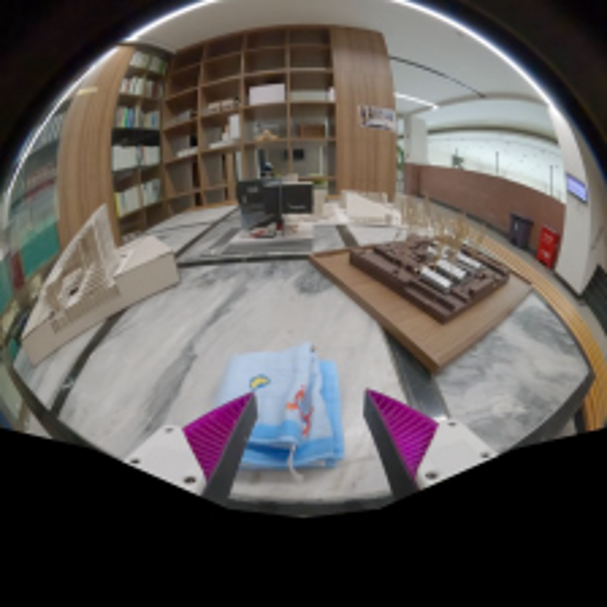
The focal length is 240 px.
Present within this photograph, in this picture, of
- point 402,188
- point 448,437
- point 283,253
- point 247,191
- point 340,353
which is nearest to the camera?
point 448,437

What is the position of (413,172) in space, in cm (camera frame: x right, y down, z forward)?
(315.9, -378.5, 555.6)

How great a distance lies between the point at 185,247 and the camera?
79.1 centimetres

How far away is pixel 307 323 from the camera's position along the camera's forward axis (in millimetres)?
396

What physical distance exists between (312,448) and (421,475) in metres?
0.15

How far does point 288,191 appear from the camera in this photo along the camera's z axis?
67.0 cm

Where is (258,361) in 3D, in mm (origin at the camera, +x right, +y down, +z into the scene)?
(-52, 67, 263)

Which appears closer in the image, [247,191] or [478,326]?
[478,326]

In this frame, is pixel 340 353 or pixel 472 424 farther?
pixel 340 353

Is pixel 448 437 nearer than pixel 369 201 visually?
Yes

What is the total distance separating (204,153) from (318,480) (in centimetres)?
316.9

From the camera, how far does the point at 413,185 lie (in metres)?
5.79

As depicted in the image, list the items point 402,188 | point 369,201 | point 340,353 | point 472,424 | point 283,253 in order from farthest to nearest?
point 402,188 > point 369,201 > point 283,253 > point 340,353 > point 472,424

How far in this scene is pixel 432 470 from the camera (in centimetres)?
6.0

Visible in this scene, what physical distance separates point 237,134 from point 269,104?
562 mm

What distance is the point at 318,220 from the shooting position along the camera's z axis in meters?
1.01

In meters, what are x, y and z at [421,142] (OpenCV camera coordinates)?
(3.372, -4.616, 4.969)

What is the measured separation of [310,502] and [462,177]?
22.442 feet

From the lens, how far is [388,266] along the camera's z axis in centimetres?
49.5

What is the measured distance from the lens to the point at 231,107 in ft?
6.58

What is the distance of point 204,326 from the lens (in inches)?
15.60

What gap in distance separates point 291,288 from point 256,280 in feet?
0.31

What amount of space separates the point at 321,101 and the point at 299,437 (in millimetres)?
3159
